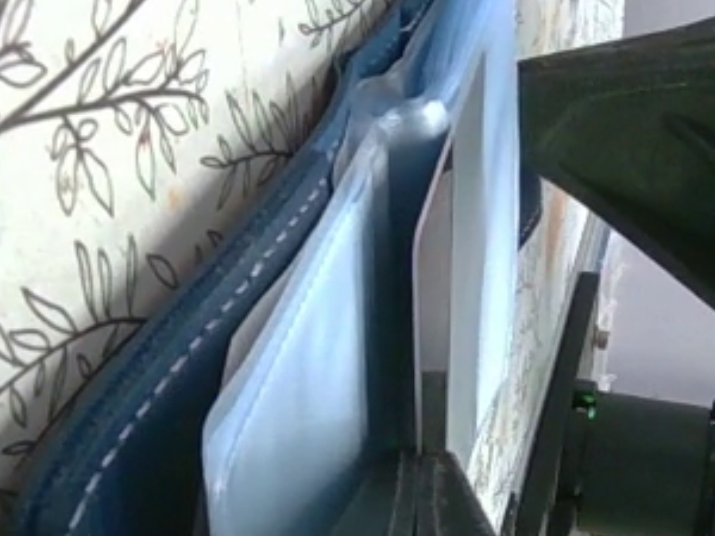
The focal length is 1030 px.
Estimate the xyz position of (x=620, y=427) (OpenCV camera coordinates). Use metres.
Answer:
(0.110, 0.066, 0.416)

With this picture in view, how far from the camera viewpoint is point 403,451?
140 millimetres

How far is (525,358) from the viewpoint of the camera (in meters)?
0.346

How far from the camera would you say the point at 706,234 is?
0.211m

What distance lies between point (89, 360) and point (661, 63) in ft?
0.459

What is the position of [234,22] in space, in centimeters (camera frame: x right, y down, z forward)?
(-1.2, -2.5, 10.7)

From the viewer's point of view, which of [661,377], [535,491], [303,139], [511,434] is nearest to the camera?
[303,139]

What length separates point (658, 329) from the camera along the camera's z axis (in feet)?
2.498

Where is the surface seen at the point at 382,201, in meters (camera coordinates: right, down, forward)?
(0.003, -0.008, 0.129)

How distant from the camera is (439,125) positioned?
13.8cm

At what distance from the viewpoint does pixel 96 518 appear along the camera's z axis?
0.077 m

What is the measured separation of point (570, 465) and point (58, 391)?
356 mm

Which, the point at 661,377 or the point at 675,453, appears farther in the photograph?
the point at 661,377

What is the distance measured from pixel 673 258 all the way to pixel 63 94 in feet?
0.514

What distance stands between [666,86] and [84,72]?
13.8cm

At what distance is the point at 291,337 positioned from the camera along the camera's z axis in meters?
0.100

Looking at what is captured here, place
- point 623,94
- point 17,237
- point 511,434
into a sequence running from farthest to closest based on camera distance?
point 511,434
point 623,94
point 17,237

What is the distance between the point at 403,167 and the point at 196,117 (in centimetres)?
3.9

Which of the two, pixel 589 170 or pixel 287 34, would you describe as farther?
pixel 589 170

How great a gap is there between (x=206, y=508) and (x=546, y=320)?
0.327m

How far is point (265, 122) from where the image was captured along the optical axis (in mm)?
117

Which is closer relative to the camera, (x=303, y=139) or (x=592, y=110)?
(x=303, y=139)

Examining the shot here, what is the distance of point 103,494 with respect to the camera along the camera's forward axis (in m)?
0.078
